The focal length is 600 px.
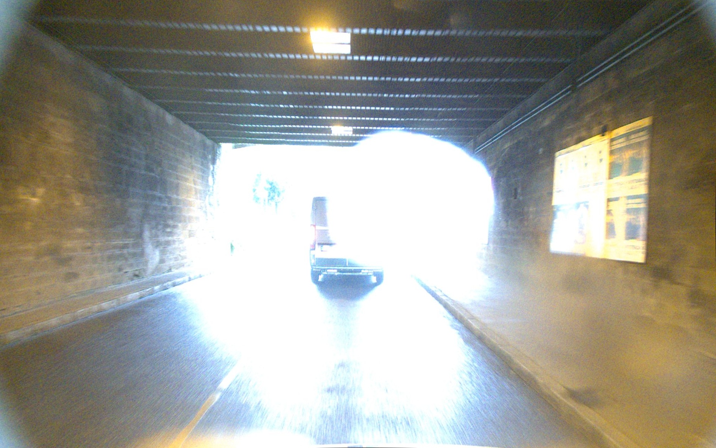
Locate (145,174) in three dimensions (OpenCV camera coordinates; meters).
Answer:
(-5.12, -1.03, 14.09)

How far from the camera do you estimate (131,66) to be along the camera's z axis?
40.8 ft

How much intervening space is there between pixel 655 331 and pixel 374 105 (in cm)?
956

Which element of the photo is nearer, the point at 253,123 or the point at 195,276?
the point at 195,276

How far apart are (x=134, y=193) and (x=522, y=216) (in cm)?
872

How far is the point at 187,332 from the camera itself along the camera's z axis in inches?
339

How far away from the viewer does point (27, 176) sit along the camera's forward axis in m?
9.02

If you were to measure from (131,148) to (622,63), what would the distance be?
1002cm

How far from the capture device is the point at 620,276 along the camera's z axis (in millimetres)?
8494

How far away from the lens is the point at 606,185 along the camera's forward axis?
8.99 m

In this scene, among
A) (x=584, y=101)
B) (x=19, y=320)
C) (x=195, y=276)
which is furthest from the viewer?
(x=195, y=276)

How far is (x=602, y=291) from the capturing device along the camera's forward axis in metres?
9.07

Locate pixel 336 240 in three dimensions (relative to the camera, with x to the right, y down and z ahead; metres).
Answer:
(-0.70, 0.48, 15.28)

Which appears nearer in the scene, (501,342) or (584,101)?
(501,342)

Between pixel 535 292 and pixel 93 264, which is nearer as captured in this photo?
pixel 93 264

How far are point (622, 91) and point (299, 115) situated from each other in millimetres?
9950

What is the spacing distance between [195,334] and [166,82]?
24.5ft

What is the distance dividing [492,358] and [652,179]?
119 inches

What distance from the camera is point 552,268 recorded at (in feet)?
37.4

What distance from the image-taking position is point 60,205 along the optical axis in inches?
392

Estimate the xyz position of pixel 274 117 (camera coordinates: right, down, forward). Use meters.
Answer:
(-2.50, -2.76, 16.89)

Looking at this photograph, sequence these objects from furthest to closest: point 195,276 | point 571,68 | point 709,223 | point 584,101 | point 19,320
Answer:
point 195,276 > point 571,68 > point 584,101 > point 19,320 > point 709,223

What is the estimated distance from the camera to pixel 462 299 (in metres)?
11.4
